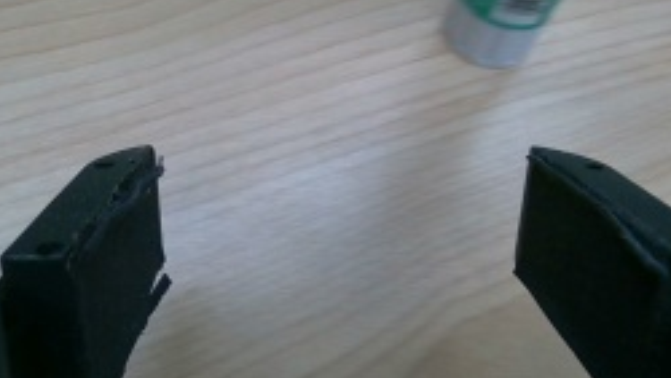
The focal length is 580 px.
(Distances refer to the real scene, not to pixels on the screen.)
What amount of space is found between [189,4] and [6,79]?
0.168 ft

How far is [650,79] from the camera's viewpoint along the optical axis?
16.5cm

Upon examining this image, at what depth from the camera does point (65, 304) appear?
0.065 meters

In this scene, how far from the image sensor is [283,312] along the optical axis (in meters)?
0.120

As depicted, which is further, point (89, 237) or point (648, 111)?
point (648, 111)

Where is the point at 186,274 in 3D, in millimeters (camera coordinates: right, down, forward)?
(-31, 18, 120)

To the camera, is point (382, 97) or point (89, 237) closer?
point (89, 237)

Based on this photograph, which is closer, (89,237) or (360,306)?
(89,237)

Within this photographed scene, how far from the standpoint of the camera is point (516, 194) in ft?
0.463

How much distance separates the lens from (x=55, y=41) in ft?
0.467

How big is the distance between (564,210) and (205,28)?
0.339 feet

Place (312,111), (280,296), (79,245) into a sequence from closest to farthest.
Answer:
(79,245) < (280,296) < (312,111)

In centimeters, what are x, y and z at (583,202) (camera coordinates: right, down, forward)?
(3.5, 0.2, 8.5)

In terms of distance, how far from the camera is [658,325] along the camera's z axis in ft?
0.236

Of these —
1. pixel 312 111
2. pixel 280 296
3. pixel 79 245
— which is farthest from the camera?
pixel 312 111

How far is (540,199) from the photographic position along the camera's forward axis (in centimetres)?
9.6

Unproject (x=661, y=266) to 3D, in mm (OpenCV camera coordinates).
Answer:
(37, 9, 71)

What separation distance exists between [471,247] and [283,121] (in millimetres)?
52

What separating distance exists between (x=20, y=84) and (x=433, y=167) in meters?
0.102

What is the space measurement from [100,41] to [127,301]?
8.9 cm

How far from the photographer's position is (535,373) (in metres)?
0.122

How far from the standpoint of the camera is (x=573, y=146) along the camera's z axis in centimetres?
15.1
